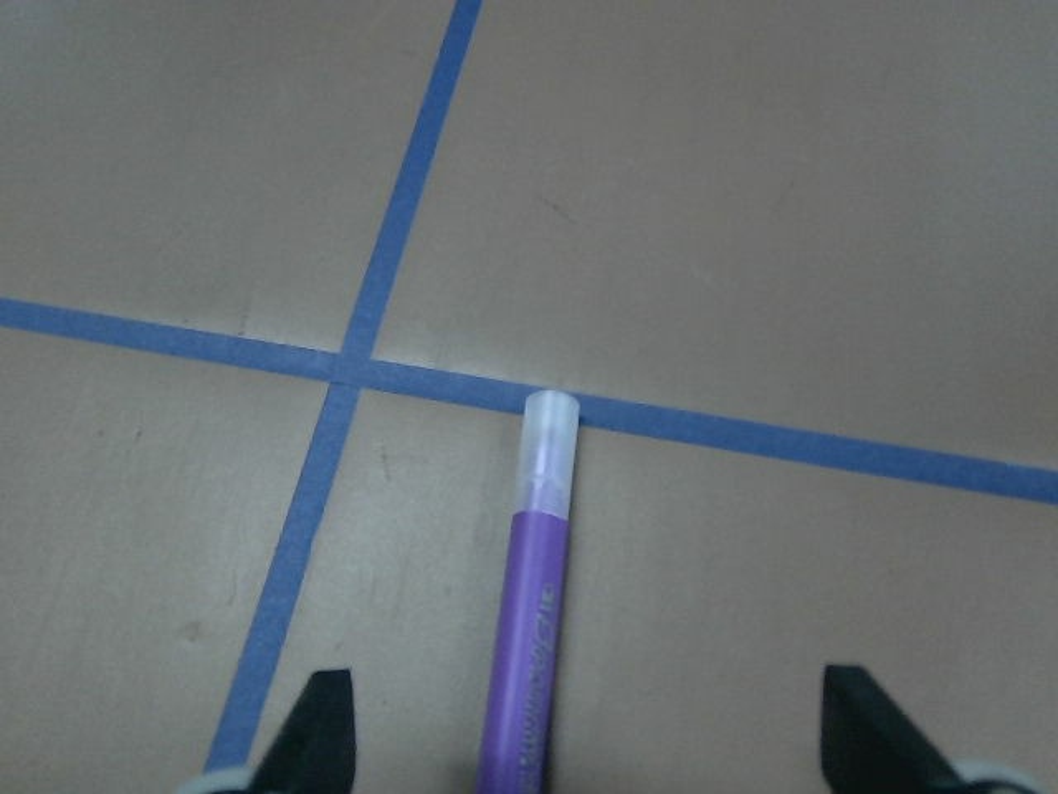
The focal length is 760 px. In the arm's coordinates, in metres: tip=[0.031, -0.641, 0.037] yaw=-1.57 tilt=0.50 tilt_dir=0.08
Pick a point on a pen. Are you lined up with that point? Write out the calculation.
Pen: at (538, 629)
Where the gripper would land: (588, 683)
Gap right in the image ≈ -0.012 m
Gap up in the image ≈ 0.013 m
Image right, in the arm's axes = (cos(yaw), sin(yaw)) = (cos(-1.57), sin(-1.57)) = (0.001, -1.000)
Image up, in the arm's axes = (-sin(yaw), cos(yaw)) = (1.000, 0.001)
Move = gap right × image right + gap up × image up = -0.012 × (0.001, -1.000) + 0.013 × (1.000, 0.001) = (0.013, 0.012) m
Goal = tip + move = (0.031, -0.641) + (0.013, 0.012) = (0.044, -0.629) m
Length of the move = √(0.013² + 0.012²) = 0.018 m
Lined up (within 0.02 m)? 0.018 < 0.02, so yes
